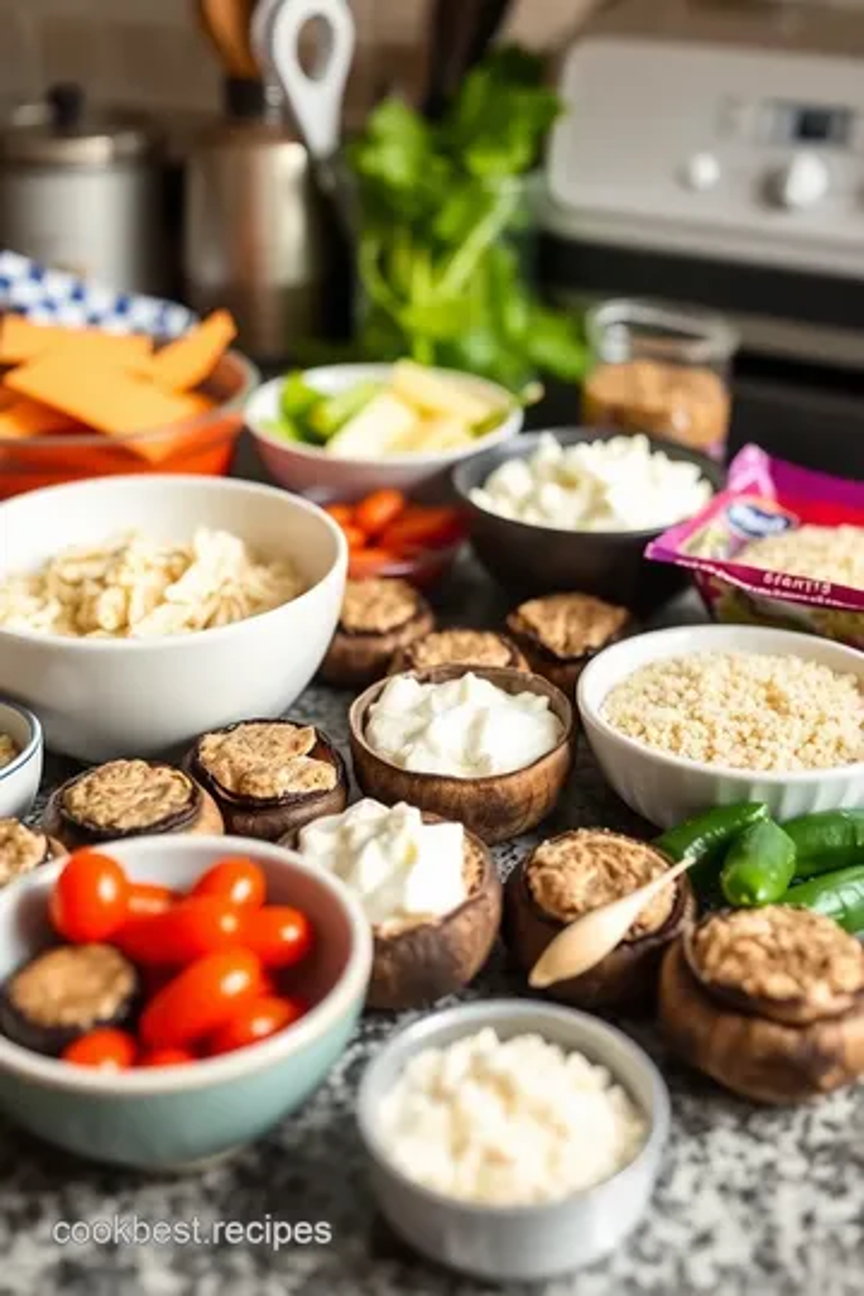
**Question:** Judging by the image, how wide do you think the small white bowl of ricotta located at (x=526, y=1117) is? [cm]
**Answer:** Approx. 10.0 centimeters

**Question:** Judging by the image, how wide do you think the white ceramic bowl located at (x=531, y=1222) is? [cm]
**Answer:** Approx. 9.9 centimeters

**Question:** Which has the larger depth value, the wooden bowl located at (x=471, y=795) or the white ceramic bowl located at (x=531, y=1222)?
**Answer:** The wooden bowl

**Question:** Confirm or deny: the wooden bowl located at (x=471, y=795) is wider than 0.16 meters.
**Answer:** No

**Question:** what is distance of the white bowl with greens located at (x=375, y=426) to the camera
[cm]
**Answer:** Approx. 130.2 centimeters

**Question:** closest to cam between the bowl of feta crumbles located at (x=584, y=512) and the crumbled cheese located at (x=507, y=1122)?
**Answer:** The crumbled cheese

